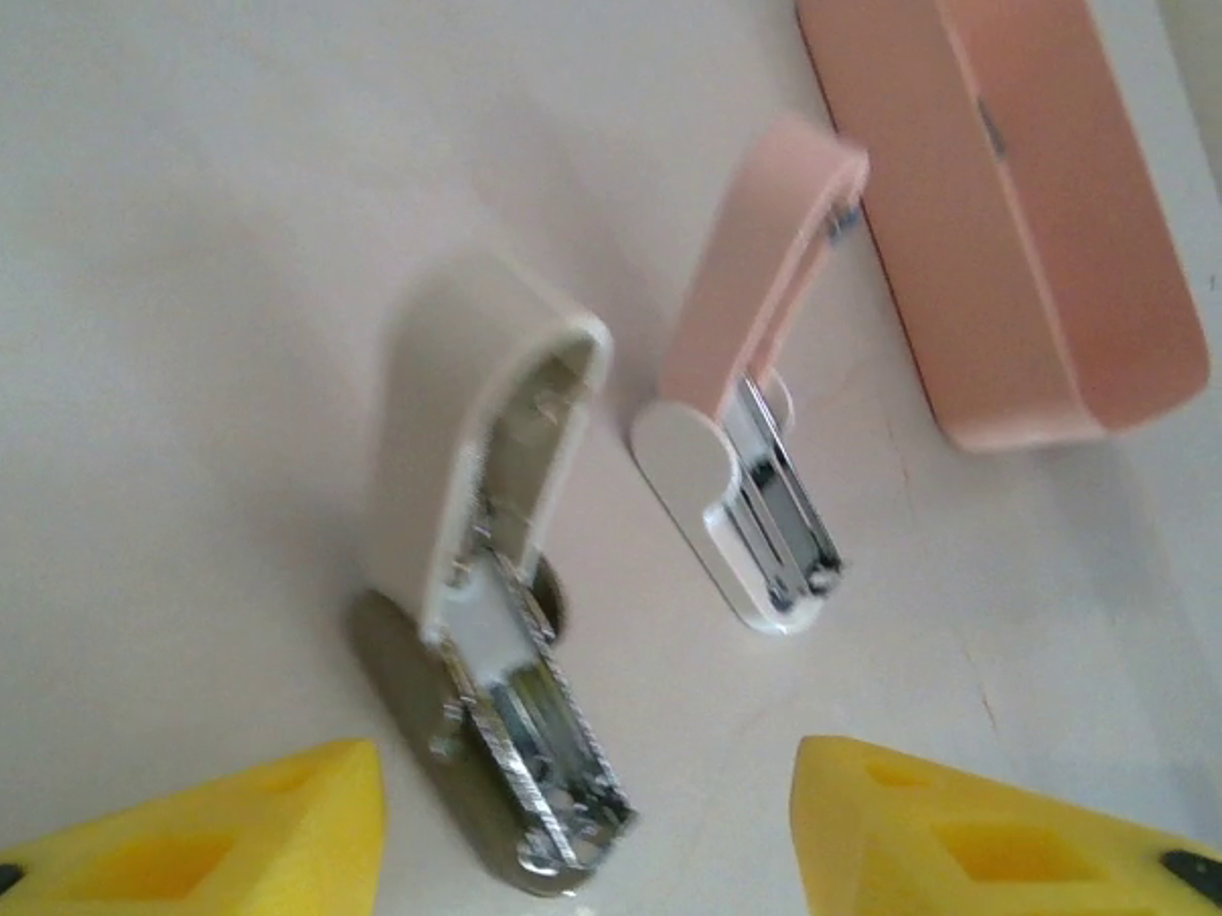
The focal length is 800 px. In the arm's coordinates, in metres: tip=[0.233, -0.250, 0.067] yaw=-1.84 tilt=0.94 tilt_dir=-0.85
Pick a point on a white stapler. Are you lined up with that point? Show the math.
White stapler: pixel (481, 584)
Spot straight below the gripper: (429, 765)
Gap right in the image ≈ 0.003 m
Gap up in the image ≈ 0.028 m
Image right, in the arm's axes = (cos(yaw), sin(yaw)) = (cos(-1.84), sin(-1.84)) = (-0.266, -0.964)
Image up, in the arm's axes = (-sin(yaw), cos(yaw)) = (0.964, -0.266)
Move = gap right × image right + gap up × image up = 0.003 × (-0.266, -0.964) + 0.028 × (0.964, -0.266) = (0.026, -0.010) m
Goal = tip + move = (0.233, -0.250) + (0.026, -0.010) = (0.259, -0.260) m
Length of the move = √(0.026² + (-0.010)²) = 0.028 m
Lined up (within 0.02 m)? 0.028 ≥ 0.02, so no
